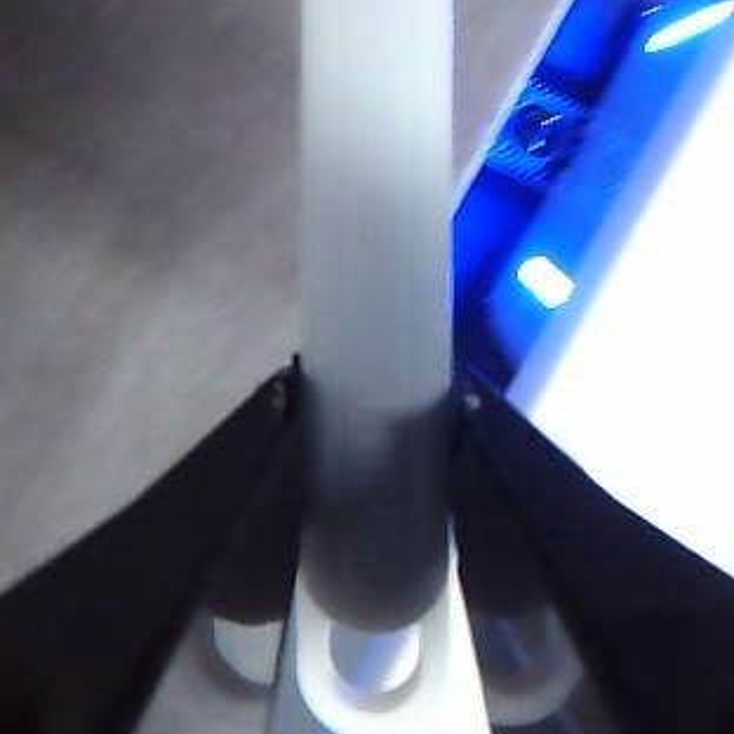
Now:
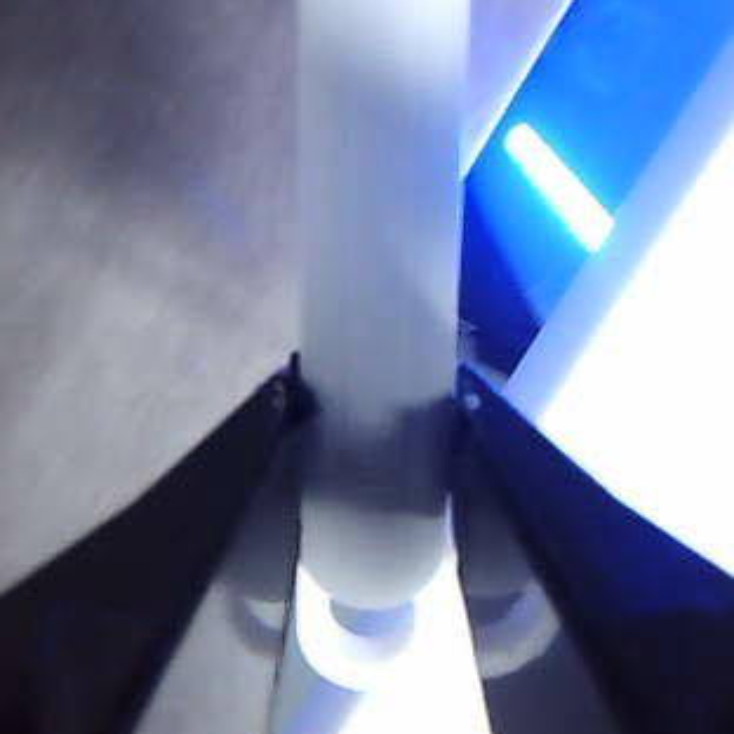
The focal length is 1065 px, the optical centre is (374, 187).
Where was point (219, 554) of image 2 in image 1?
on the gripper
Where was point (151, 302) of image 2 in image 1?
[204, 303]
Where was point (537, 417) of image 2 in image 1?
[534, 419]
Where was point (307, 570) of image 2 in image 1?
moved
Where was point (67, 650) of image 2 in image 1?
on the gripper
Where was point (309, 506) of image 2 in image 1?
moved
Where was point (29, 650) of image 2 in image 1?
on the gripper
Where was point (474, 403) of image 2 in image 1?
on the gripper
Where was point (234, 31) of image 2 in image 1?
[269, 80]
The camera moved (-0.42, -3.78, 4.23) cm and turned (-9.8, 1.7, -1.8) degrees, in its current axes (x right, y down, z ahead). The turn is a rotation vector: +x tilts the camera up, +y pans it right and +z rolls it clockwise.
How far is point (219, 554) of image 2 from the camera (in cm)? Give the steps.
In image 1: it moves with the camera, so can't triangulate
Depth: about 8.9 cm
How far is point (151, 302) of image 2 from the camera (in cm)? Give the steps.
In image 1: (204, 303)
Lens distortion: small
With the camera's turn undone = (204, 303) rotated by (9.8, -1.7, 1.8) degrees = (171, 115)
Shift in y = 115 - 302 = -187 px
Pixels from centre = 115 - 187 = -72 px
Depth = (focal length * move down - pixels from centre * move ahead) / shift = (1065 * (-3.78) - (-72) * 4.23) / (-187) = (-4025.7 - (-304.56)) / (-187) = -3721.14 / (-187) = 19.9 cm
